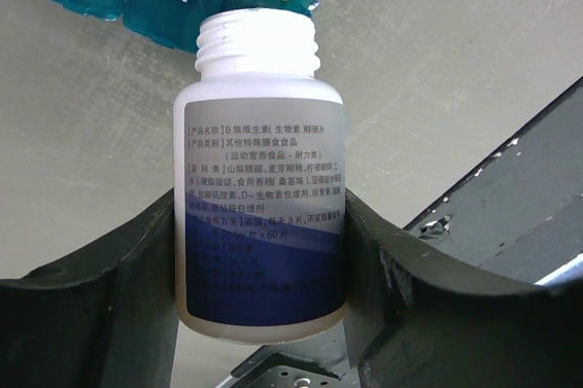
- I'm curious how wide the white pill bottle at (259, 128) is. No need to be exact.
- 5 cm
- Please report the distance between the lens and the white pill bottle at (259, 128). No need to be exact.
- Maybe 10 cm.
